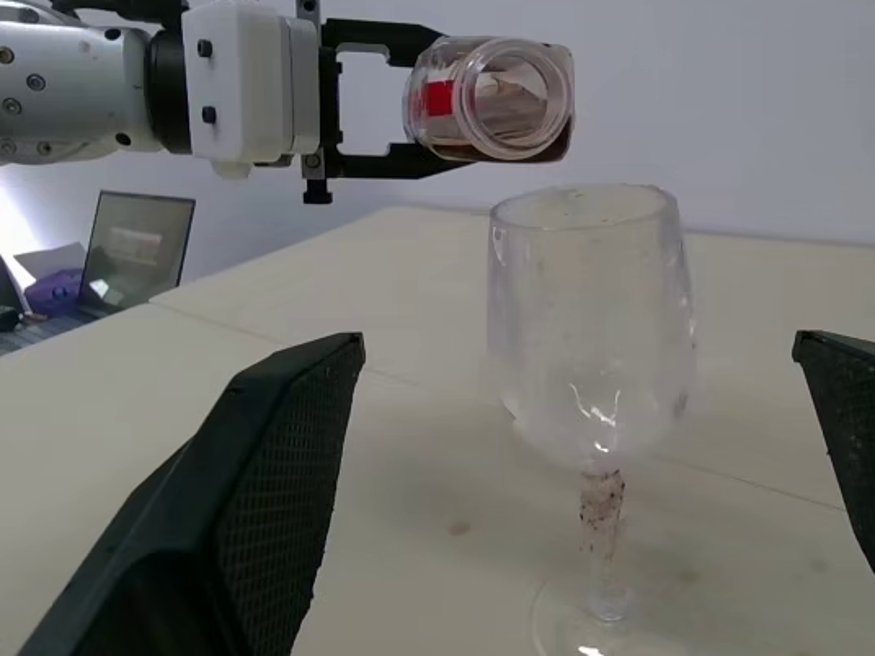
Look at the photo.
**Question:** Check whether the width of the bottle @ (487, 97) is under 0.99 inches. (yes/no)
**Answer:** No

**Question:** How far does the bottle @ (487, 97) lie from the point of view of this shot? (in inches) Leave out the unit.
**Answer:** 8.7

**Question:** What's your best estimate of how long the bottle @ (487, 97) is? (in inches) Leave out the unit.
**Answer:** 2.5

